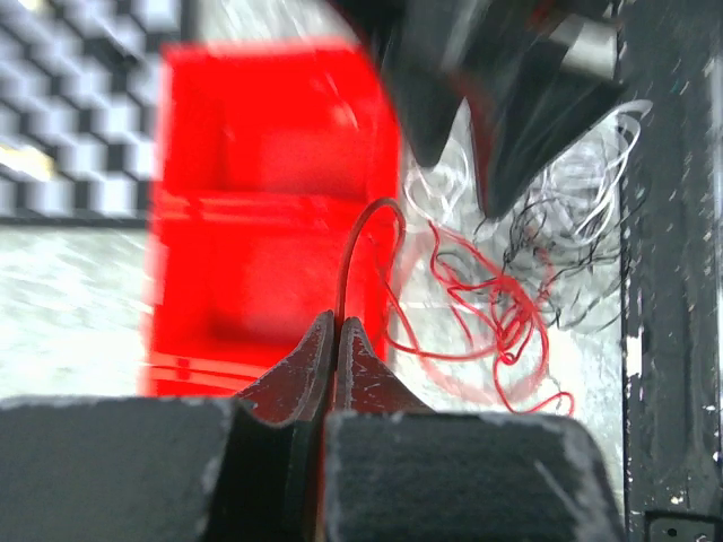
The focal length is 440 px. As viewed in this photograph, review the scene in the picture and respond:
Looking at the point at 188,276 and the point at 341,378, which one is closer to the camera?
the point at 341,378

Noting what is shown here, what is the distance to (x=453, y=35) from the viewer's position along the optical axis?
111 mm

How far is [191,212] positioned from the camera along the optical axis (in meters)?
0.33

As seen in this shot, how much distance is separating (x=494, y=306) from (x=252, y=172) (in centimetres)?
24.3

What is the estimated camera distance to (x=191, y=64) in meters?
0.34

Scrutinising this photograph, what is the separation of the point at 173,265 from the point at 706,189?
0.41 metres

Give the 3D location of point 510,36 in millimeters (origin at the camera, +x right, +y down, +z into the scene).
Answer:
(41, -64, 119)

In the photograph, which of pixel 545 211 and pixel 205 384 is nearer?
pixel 205 384

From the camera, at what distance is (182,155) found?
34.9 centimetres

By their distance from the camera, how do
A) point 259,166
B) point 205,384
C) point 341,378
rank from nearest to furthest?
1. point 341,378
2. point 205,384
3. point 259,166

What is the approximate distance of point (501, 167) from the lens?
0.564 ft

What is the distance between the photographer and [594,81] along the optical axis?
0.15 meters

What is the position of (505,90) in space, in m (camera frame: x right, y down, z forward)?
(0.045, -0.056, 0.135)

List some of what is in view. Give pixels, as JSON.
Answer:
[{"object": "red strand", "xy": [342, 265]}]

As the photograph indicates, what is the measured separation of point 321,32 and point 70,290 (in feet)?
1.16

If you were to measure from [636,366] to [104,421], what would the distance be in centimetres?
38.8

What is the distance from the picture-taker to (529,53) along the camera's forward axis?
12.8cm

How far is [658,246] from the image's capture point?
0.34 meters
